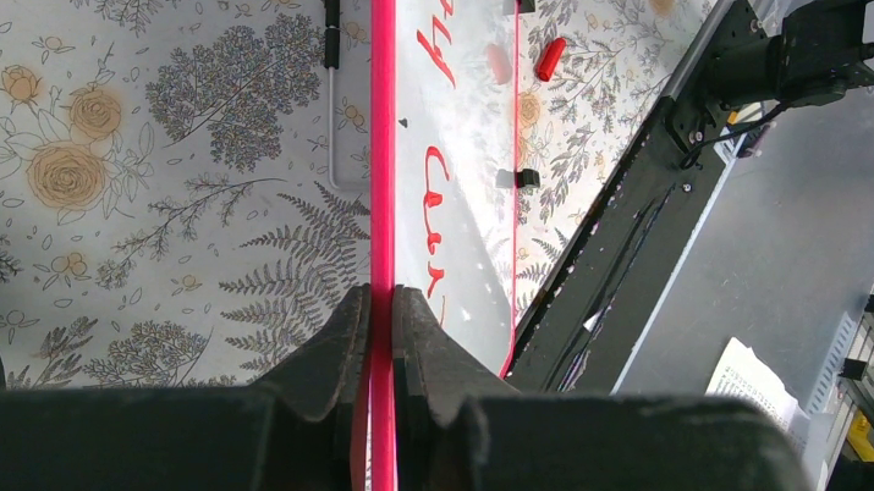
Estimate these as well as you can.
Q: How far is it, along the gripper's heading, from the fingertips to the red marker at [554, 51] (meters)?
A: 0.341 meters
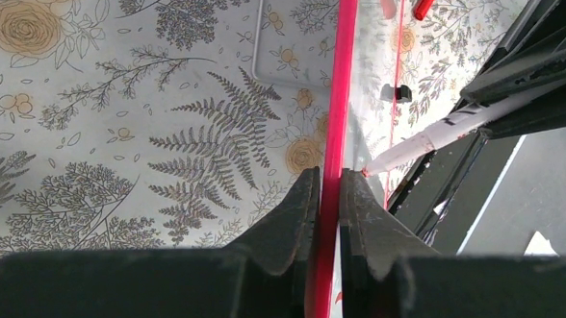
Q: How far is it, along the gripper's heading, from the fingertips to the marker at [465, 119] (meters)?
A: 0.024 meters
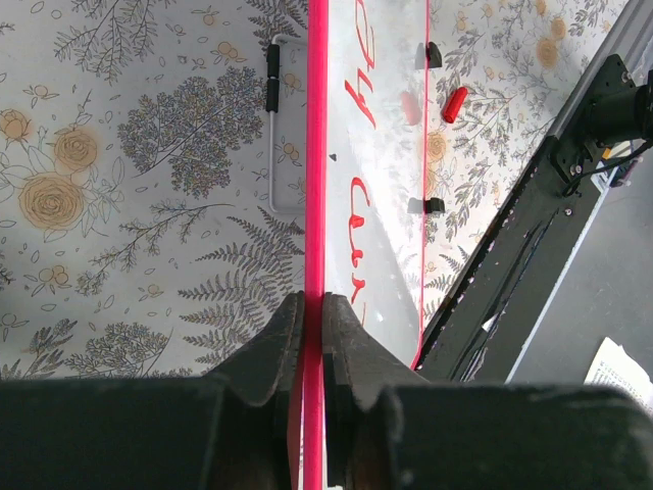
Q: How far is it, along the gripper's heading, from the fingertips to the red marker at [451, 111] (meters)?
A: 0.328 meters
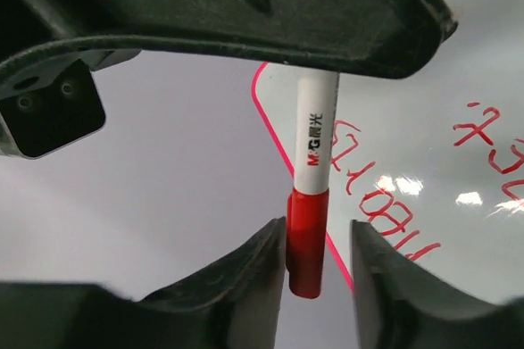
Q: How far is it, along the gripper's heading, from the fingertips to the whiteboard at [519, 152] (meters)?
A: 0.083 meters
